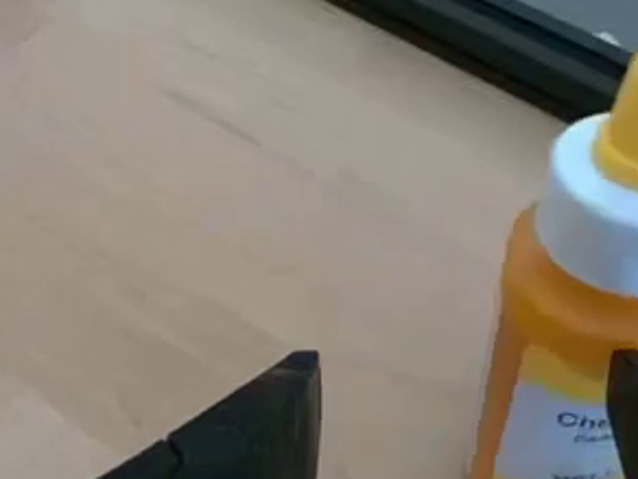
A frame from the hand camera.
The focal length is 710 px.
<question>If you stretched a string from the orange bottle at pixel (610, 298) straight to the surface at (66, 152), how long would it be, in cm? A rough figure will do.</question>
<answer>Roughly 18 centimeters.</answer>
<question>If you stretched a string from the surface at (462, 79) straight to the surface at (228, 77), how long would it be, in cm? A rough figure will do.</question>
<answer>Roughly 8 centimeters.</answer>
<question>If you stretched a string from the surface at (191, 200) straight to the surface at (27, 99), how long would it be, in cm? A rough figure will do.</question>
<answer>Roughly 7 centimeters.</answer>
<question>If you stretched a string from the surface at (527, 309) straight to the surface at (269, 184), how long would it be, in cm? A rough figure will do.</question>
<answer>Roughly 12 centimeters.</answer>
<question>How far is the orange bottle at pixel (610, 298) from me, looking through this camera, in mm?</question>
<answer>Close to 102 millimeters.</answer>
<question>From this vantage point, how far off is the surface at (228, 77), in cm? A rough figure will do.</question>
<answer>24 centimeters from the camera.</answer>
